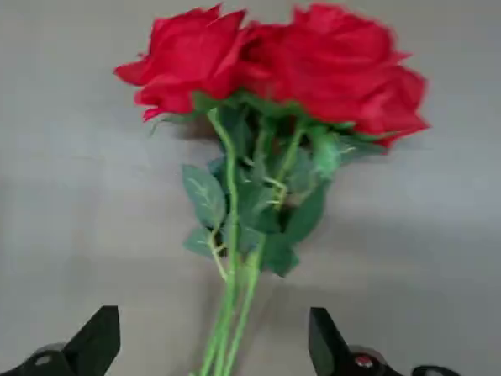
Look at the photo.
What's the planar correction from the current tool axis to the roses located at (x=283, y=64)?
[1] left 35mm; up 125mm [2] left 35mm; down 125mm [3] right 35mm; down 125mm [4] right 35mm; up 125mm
4
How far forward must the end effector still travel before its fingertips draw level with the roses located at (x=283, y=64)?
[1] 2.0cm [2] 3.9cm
2
